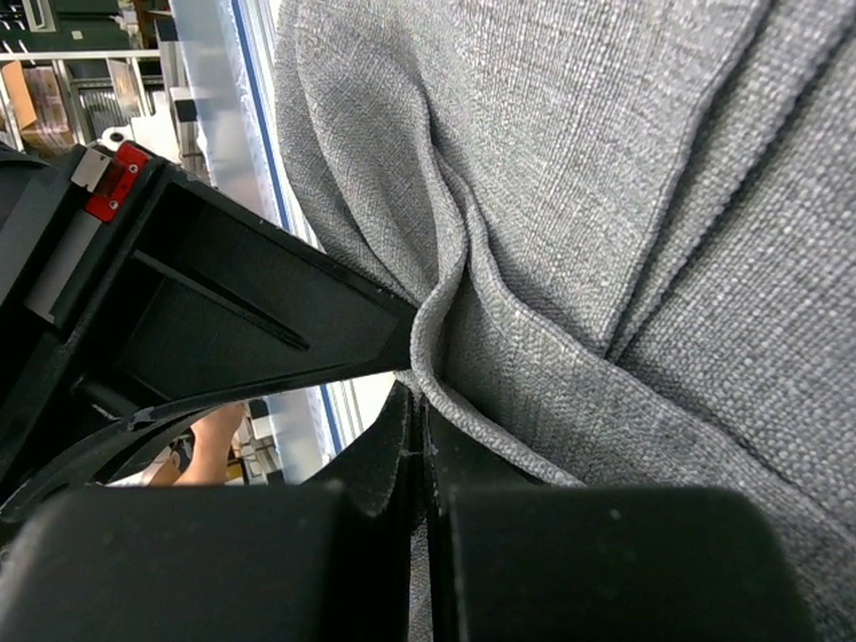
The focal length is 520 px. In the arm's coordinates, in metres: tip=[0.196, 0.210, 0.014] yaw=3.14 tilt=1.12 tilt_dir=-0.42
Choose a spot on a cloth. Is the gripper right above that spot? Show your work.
Cloth: at (605, 190)
Where the gripper would land: (459, 382)
Offset right in the image ≈ 0.046 m
Offset up in the image ≈ 0.067 m
Image right, in the arm's axes = (cos(yaw), sin(yaw)) = (cos(3.14), sin(3.14)) = (-1.000, 0.002)
Image up, in the arm's axes = (-sin(yaw), cos(yaw)) = (-0.002, -1.000)
Move = offset right · image right + offset up · image up = 0.046 · (-1.000, 0.002) + 0.067 · (-0.002, -1.000) = (-0.046, -0.067) m
New position = tip + move = (0.196, 0.210) + (-0.046, -0.067) = (0.150, 0.143) m
Distance to move = √((-0.046)² + (-0.067)²) = 0.081 m
Lined up (within 0.02 m)? 0.081 ≥ 0.02, so no
